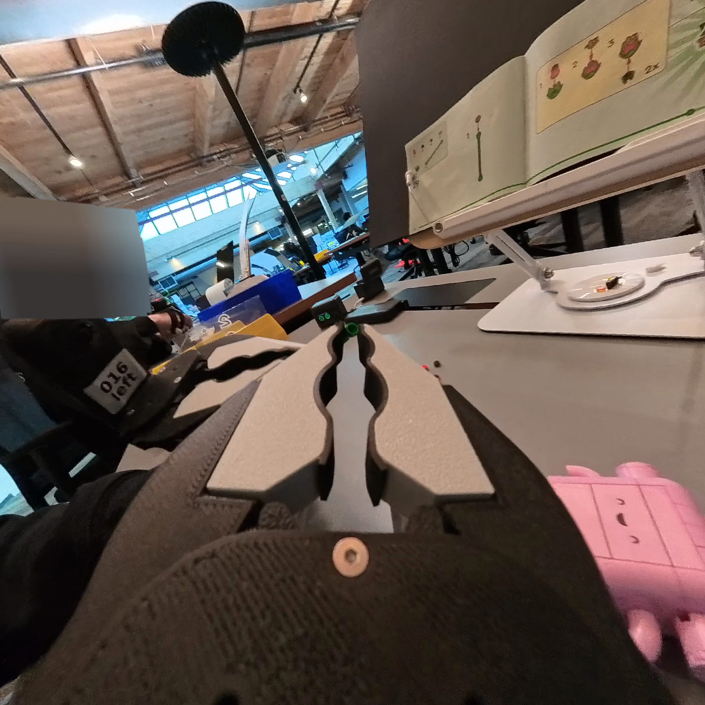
Prompt: what's the real distance pixel 182,421 to the grey table @ 534,400
Response: 25 centimeters

Prompt: Find the distance between the grey table @ 534,400 and the camera.
Response: 24 centimeters

Prompt: Of pixel 176,56 and pixel 334,307, which has the smaller depth?
Response: pixel 334,307

